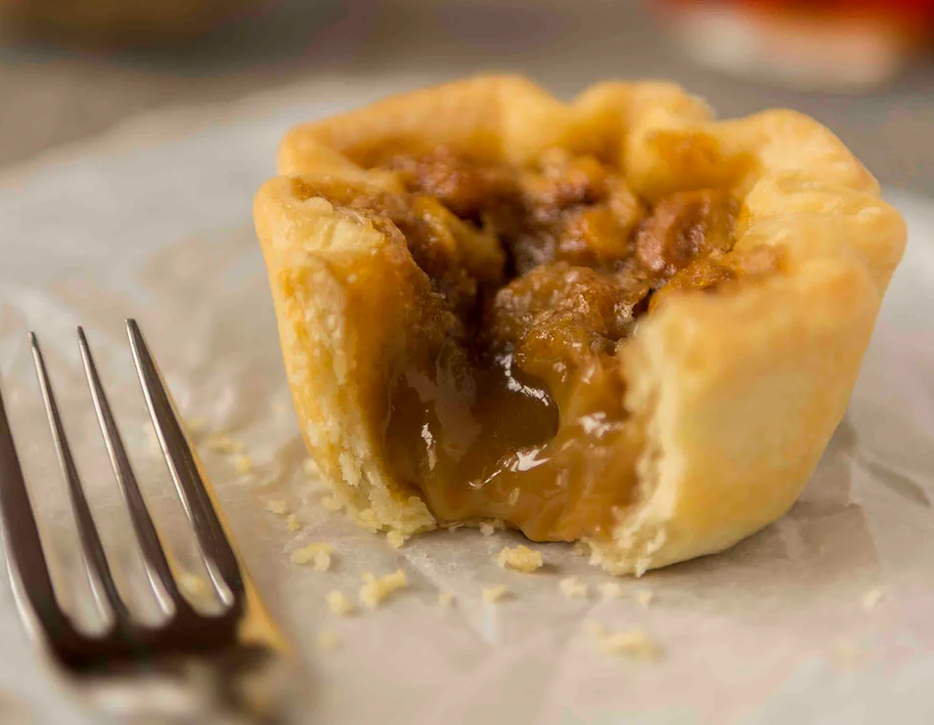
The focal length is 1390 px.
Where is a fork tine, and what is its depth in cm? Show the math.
Position in the image: (76, 494)
Edge pixels: (29, 333), (120, 626)
Apparent size = sqrt((120 - 29)**2 + (626 - 333)**2) = 307 px
Actual size ~ 3.1 cm
Depth = focal length * actual size / apparent size = 1390 * 3.1 / 307 = 14.0 cm
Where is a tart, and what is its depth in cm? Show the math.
Position in the image: (572, 311)
Edge pixels: (274, 296), (870, 325)
Apparent size = sqrt((870 - 274)**2 + (325 - 296)**2) = 597 px
Actual size ~ 6.7 cm
Depth = focal length * actual size / apparent size = 1390 * 6.7 / 597 = 15.6 cm
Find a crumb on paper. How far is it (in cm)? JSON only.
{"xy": [624, 642], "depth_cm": 14.0}
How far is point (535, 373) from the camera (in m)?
0.15
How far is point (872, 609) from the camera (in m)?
0.14
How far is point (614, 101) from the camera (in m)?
0.18
